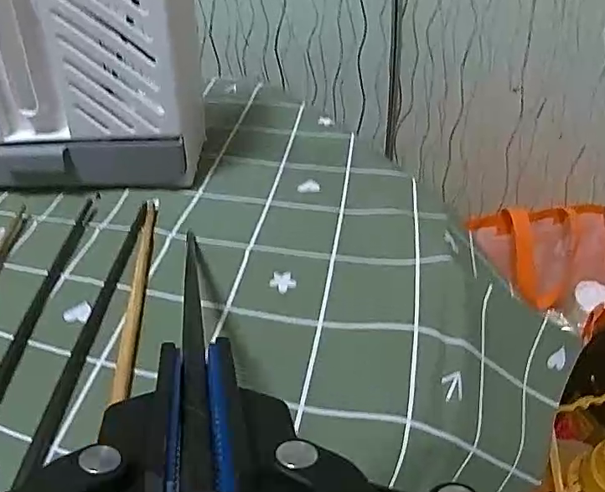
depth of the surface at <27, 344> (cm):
23.0
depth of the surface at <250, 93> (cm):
47.4
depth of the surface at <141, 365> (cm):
22.9
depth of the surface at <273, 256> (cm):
29.5
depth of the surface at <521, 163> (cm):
70.4
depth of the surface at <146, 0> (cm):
26.1
